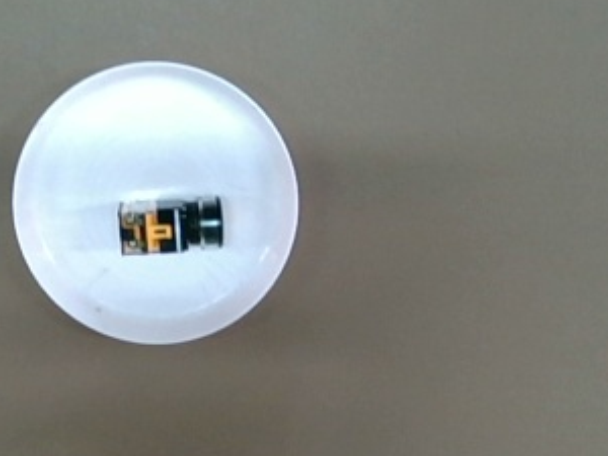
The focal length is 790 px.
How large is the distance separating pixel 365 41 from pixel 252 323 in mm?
200

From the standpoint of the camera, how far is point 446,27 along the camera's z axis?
52.8 centimetres

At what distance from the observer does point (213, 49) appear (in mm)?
508

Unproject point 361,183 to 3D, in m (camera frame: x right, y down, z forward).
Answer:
(0.037, -0.029, 0.542)

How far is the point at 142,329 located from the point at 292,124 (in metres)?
0.17

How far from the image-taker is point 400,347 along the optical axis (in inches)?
22.53

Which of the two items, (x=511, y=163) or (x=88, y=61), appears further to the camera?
(x=511, y=163)

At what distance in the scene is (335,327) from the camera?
1.843 feet

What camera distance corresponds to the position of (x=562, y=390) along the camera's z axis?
599mm

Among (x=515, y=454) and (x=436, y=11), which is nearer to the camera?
(x=436, y=11)

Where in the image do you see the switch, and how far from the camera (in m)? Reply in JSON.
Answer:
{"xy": [175, 228], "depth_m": 0.505}

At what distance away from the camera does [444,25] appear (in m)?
0.53

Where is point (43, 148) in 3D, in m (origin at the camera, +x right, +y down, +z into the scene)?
(-0.167, -0.051, 0.495)

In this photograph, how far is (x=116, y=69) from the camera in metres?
0.49

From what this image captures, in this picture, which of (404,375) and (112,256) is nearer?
(112,256)

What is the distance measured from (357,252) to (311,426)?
0.14m

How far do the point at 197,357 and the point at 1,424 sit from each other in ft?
0.50

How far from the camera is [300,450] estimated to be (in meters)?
0.58
